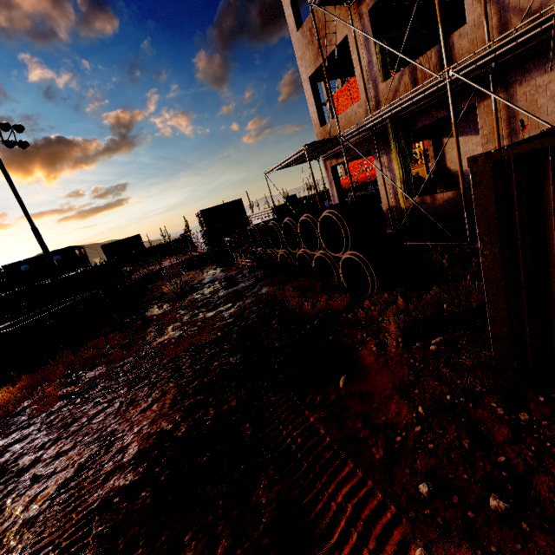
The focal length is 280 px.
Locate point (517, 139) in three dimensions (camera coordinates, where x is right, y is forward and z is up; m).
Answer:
(5.92, 6.85, 3.42)

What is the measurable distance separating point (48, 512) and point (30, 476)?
47.5 inches

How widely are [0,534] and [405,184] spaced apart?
12462mm

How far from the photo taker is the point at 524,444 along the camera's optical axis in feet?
8.54

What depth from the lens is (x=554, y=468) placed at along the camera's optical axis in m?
2.34

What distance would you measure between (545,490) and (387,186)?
10457 mm

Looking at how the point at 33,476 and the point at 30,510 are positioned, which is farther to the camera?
the point at 33,476

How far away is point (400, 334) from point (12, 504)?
247 inches

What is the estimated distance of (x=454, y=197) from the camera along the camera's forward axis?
8.75 m

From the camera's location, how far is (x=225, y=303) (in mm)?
10281

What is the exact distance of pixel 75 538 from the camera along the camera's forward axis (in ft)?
9.55

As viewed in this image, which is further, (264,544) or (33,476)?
(33,476)

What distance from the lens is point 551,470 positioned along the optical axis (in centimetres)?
233

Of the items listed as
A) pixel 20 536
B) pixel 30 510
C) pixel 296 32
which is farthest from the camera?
pixel 296 32

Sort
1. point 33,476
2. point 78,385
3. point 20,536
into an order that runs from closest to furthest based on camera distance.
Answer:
point 20,536 → point 33,476 → point 78,385

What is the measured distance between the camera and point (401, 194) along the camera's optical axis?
1043cm

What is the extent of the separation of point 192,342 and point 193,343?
0.33ft

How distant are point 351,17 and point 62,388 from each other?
14245mm

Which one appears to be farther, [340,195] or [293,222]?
[340,195]

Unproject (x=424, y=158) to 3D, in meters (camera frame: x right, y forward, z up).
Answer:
(10.90, 20.58, 8.84)

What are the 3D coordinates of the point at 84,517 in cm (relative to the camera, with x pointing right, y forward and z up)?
(-220, 317, -274)

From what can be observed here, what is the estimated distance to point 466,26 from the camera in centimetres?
693

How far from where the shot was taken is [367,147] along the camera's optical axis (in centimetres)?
1095
